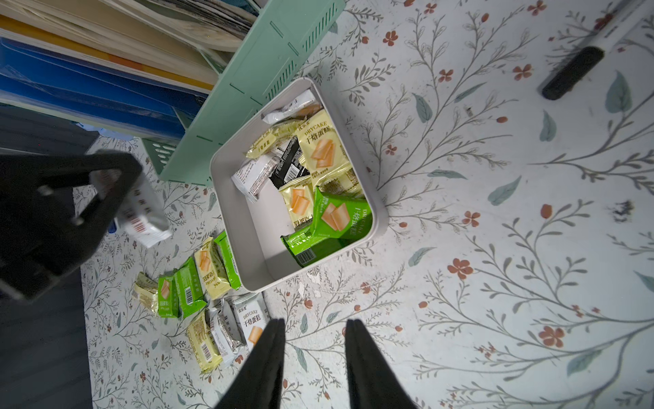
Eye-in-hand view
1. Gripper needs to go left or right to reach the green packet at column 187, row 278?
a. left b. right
a
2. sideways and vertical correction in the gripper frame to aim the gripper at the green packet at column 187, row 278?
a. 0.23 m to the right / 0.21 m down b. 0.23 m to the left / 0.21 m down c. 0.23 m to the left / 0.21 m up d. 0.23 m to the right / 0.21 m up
b
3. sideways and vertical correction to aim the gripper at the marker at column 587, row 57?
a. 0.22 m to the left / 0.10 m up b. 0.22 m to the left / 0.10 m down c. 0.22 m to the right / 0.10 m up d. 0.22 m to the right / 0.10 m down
c
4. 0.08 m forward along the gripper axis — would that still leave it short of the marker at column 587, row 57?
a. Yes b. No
a
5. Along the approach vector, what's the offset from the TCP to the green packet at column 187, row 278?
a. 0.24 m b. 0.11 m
a
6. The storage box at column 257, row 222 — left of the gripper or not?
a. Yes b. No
a
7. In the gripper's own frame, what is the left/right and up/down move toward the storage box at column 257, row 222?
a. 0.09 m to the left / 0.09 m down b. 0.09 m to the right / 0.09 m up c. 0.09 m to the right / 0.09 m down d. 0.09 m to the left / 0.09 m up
a
